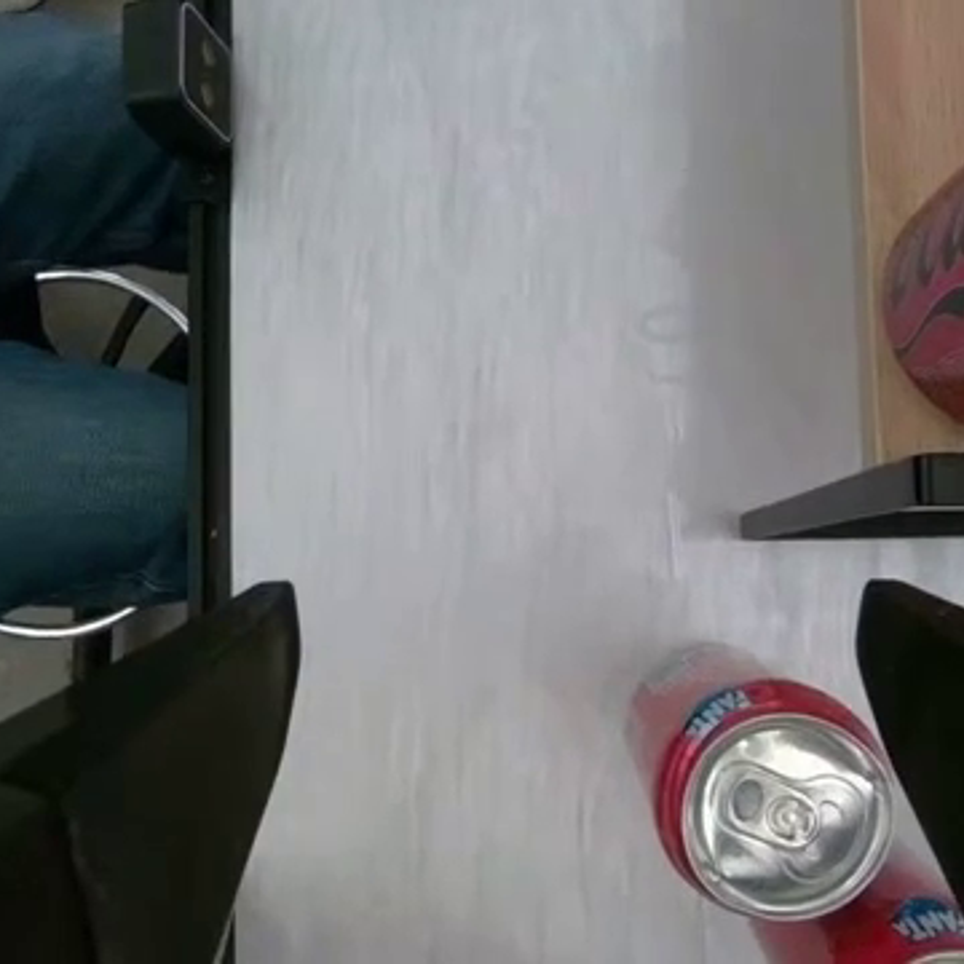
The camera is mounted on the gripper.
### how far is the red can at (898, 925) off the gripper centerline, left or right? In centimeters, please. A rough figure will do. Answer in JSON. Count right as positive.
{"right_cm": 9}

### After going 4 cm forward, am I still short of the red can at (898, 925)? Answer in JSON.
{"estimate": true}

